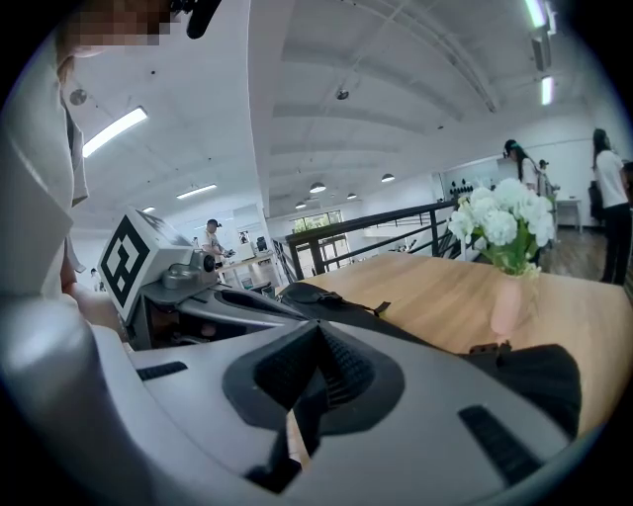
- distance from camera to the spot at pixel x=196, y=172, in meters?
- 3.173 meters
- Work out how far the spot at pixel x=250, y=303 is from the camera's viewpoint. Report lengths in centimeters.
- 14.4 centimeters
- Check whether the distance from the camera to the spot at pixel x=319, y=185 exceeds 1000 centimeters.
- Nope
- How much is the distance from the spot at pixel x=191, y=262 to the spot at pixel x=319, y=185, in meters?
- 4.632 meters
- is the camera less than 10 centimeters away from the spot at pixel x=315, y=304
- Nope
